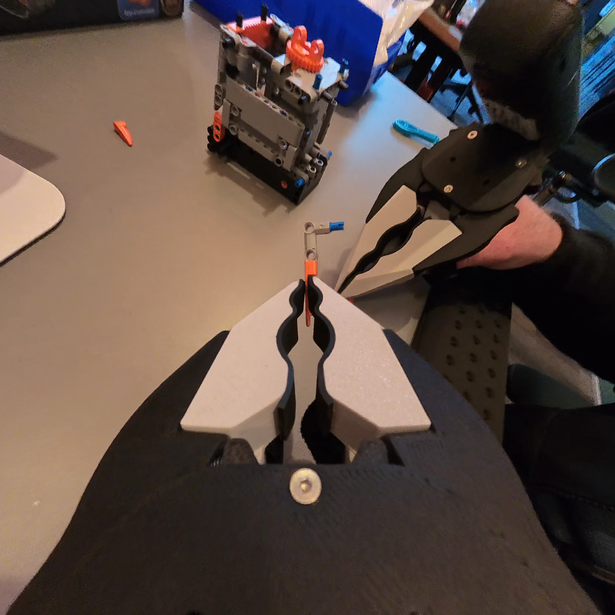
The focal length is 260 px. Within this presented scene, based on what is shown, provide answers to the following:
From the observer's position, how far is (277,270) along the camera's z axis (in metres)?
0.228

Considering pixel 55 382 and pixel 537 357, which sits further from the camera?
pixel 537 357

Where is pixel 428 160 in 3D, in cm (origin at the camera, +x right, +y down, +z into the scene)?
(9.2, -11.1, 19.6)

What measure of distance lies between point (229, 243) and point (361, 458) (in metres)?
0.203

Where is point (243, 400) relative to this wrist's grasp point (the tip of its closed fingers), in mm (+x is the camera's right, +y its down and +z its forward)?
(-17, 41, -82)

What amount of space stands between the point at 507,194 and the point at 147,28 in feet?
1.420

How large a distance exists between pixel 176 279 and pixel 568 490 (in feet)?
1.090

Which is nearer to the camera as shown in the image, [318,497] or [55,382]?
[318,497]

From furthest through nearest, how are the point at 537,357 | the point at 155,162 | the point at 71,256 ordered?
the point at 537,357, the point at 155,162, the point at 71,256

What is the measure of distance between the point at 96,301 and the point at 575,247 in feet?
1.282

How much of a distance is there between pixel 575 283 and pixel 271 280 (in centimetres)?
29.0

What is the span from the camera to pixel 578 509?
18.3 cm

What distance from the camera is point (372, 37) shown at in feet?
1.034

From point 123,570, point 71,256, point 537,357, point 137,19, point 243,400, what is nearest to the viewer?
point 123,570

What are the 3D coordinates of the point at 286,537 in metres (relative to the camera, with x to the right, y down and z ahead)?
(-0.003, 0.038, 0.043)

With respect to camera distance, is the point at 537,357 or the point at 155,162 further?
the point at 537,357

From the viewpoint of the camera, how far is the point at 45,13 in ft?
0.785

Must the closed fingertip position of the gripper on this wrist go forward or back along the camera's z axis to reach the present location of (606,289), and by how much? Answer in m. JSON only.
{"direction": "forward", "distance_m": 0.094}

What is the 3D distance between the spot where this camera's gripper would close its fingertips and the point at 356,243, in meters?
0.086

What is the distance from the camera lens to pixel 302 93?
185 millimetres

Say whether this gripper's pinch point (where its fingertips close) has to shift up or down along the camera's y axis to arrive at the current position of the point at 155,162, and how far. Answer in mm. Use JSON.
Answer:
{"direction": "up", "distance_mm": 114}

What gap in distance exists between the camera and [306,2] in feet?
1.035

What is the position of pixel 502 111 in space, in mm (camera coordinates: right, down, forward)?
(113, -114, 149)

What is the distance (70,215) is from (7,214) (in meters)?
0.031

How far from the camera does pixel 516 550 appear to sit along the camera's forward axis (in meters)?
0.044

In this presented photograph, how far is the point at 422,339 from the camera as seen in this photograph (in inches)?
9.26

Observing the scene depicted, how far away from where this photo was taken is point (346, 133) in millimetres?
365
